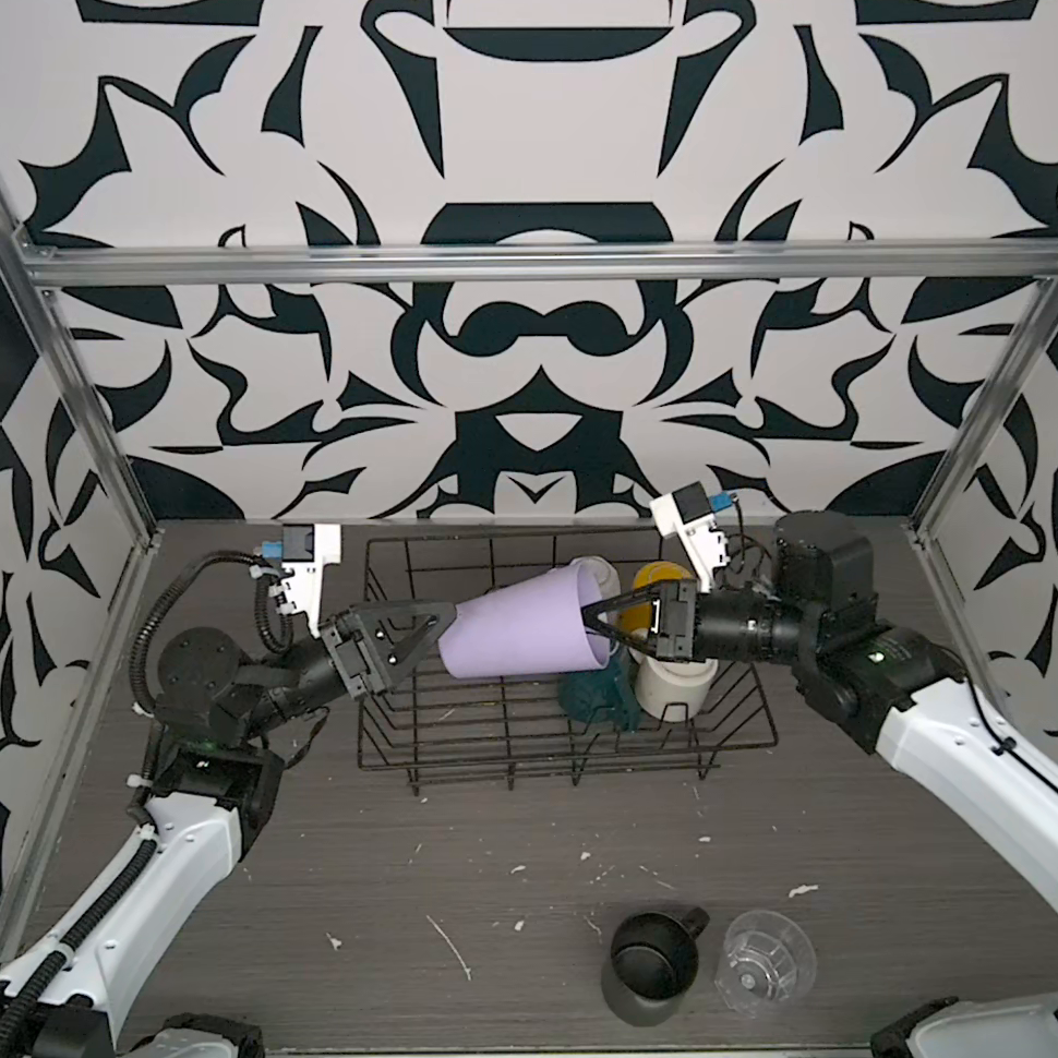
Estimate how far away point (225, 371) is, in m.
1.08
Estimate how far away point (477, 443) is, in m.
1.17
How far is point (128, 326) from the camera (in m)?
1.03
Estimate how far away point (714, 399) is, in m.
1.13
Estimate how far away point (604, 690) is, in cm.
93.4
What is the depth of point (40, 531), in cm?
102.3
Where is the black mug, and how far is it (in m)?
(652, 958), 0.835 m
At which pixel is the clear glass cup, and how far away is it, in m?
(768, 963), 0.832 m
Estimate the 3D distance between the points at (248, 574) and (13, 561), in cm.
51.2
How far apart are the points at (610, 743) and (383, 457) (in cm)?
53.2
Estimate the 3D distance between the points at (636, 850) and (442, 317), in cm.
68.2
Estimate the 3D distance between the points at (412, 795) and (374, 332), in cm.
57.3
